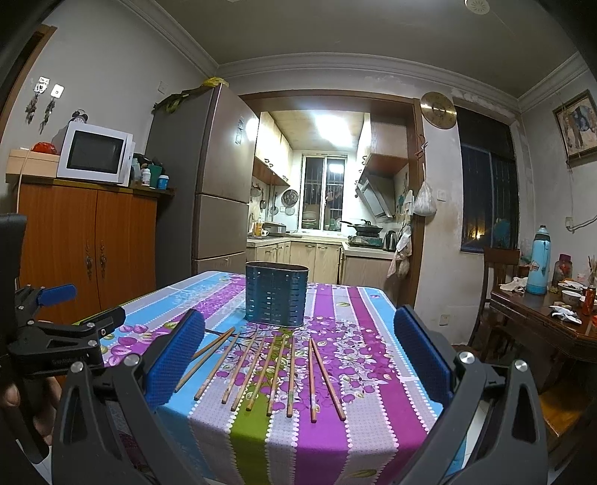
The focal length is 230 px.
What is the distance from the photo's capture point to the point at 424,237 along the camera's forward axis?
1516mm

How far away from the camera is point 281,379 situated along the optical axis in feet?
1.04

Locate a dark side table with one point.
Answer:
(549,321)

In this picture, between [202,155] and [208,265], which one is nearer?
[202,155]

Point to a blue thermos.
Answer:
[539, 261]

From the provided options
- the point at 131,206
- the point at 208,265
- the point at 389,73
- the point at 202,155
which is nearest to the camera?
the point at 131,206

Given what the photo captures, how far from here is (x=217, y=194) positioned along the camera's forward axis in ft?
3.99

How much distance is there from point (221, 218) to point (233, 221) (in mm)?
141

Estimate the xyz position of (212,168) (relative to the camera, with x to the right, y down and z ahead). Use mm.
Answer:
(-473, -424, 1132)

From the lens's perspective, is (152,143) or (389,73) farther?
(389,73)

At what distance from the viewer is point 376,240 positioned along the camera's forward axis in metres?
2.36

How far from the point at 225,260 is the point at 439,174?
1664mm

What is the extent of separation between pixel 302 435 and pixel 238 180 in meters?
1.44

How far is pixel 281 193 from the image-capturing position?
3832 mm

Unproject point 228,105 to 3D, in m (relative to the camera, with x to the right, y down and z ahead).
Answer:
(-0.426, -0.849, 1.138)

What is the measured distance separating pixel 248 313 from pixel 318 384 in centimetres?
27.4

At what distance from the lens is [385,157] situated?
73.40 inches

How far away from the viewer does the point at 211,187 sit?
114.5cm

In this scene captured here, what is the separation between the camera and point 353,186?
3.71 meters
